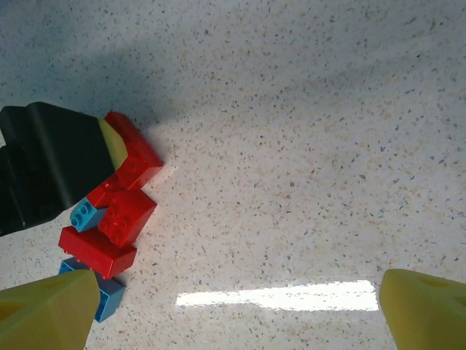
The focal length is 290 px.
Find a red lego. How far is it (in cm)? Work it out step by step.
Location: (128, 213)
Edge pixels: (110, 241), (141, 190)
Apparent size = sqrt((141 - 110)^2 + (241 - 190)^2) = 60 px
True size ≈ 5.2 cm
Distance from the camera = focal length * true size / apparent size = 290 * 5.2 / 60 = 25.1 cm
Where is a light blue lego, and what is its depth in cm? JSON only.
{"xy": [84, 218], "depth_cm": 25.5}
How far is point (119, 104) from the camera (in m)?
0.27
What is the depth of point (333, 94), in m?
0.21
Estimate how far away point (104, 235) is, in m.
0.26
